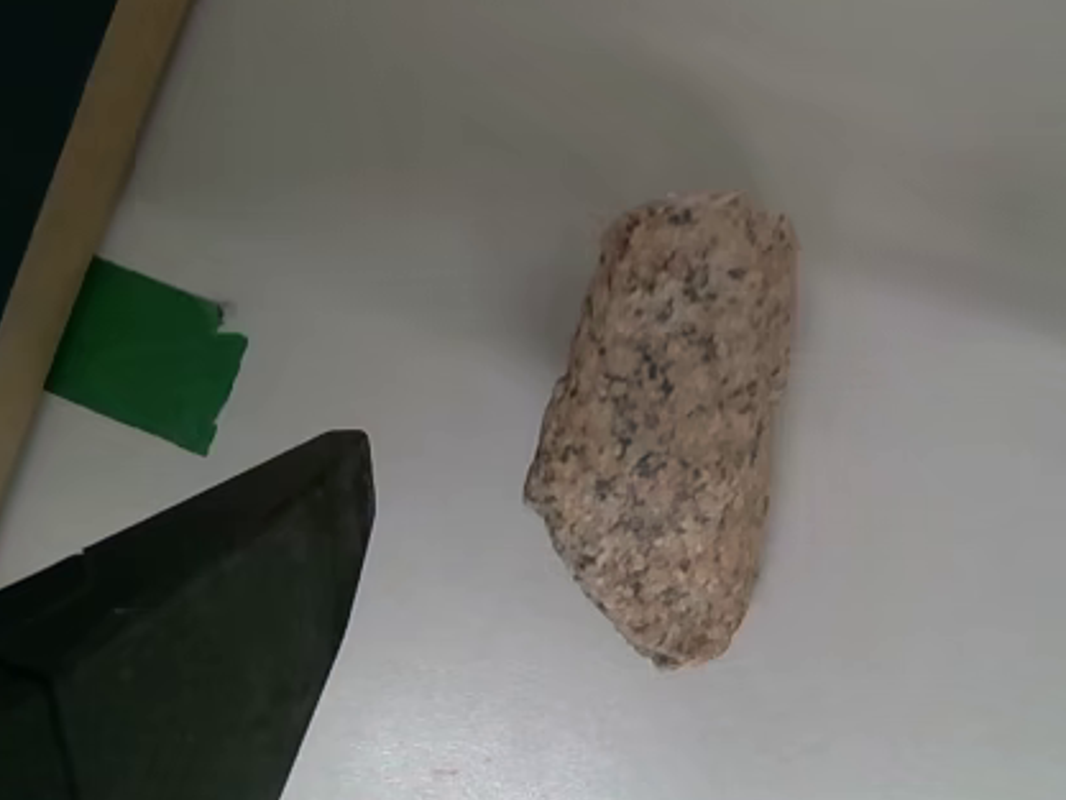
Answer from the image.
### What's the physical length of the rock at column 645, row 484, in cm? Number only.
6.1

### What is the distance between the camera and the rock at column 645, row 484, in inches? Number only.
5.2

